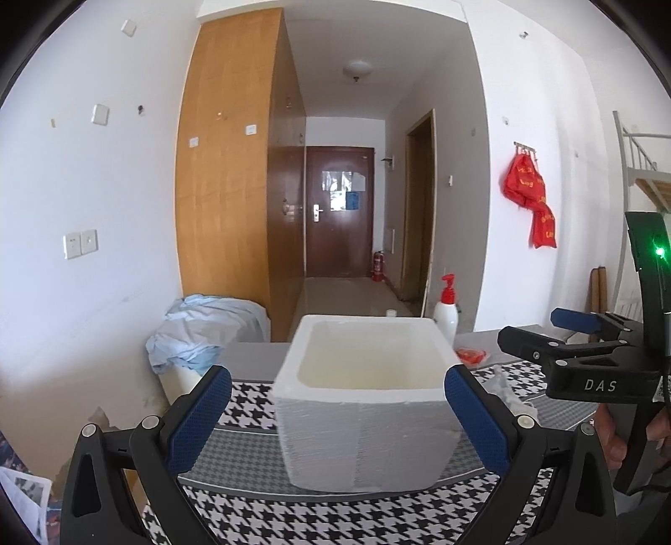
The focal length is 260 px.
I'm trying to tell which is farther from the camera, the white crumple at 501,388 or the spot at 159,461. the white crumple at 501,388
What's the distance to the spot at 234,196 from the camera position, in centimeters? 128.1 centimeters
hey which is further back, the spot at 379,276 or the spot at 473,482 the spot at 379,276
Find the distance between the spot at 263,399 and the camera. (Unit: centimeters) 40.6 centimeters
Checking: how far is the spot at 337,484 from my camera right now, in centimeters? 22.9 centimeters
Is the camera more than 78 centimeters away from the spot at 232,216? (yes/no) yes
